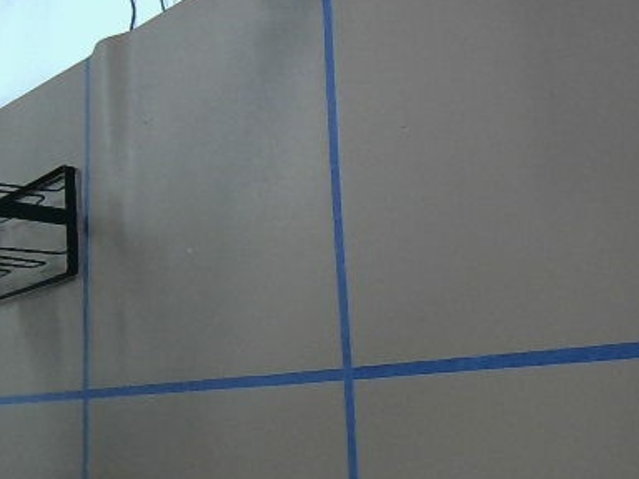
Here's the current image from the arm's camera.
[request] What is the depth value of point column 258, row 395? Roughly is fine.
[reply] 68 centimetres
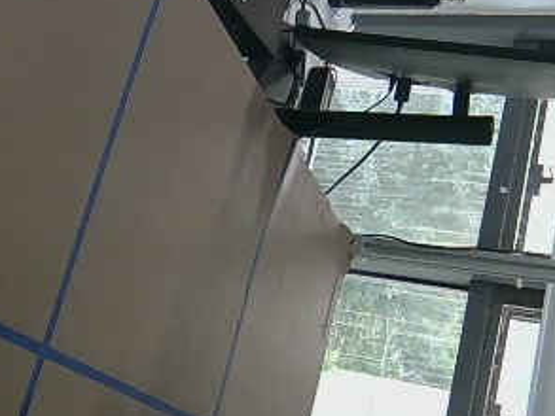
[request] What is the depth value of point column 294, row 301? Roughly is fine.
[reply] 127 centimetres
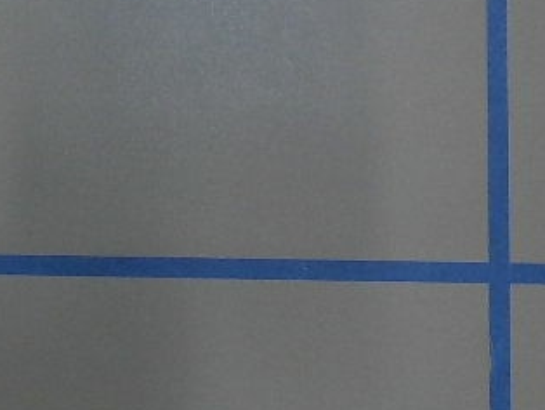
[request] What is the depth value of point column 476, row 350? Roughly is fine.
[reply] 38 centimetres
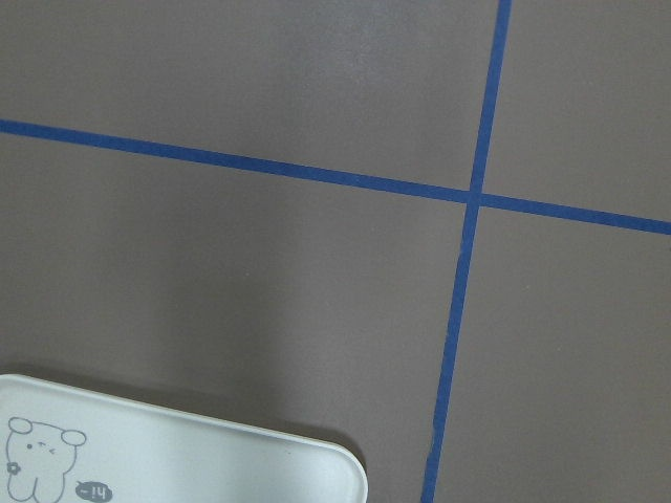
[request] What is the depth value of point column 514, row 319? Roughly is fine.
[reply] 38 centimetres
